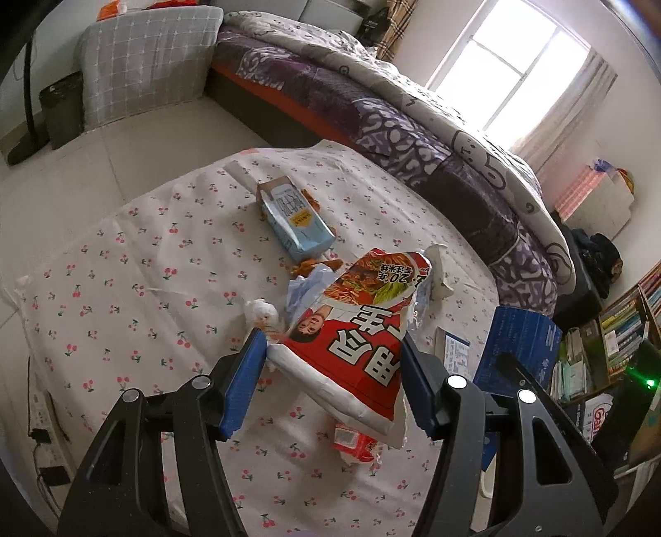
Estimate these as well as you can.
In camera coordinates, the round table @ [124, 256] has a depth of 9in.
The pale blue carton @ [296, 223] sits 13in from the camera.
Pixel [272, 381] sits 9in from the camera.
